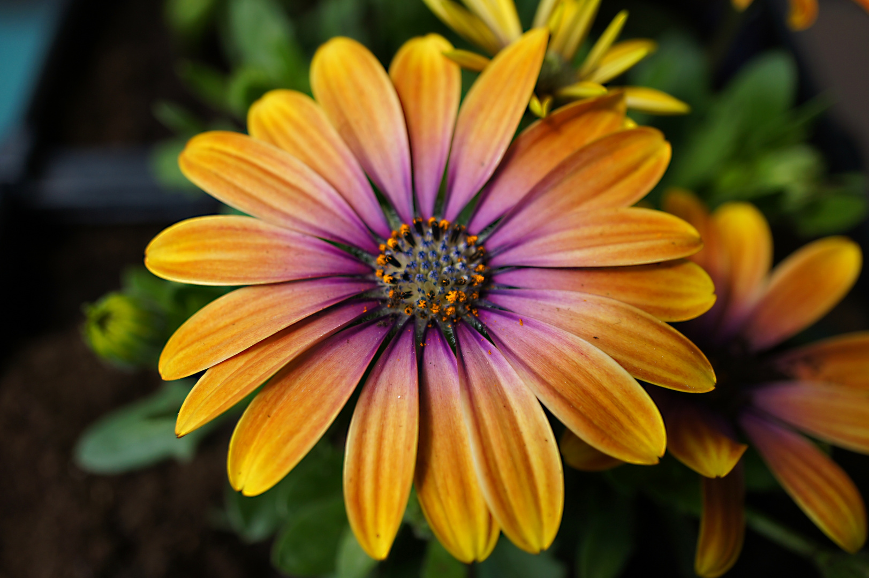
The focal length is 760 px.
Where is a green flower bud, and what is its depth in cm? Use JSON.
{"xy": [124, 330], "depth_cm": 10.2}
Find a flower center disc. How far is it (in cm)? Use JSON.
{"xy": [432, 270], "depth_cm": 10.0}
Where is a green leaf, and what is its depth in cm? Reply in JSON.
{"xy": [138, 434], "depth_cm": 12.8}
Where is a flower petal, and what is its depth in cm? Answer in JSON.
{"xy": [382, 448], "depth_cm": 7.8}
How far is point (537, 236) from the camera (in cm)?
9.1
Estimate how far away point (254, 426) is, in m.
0.077
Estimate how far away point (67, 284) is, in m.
0.178
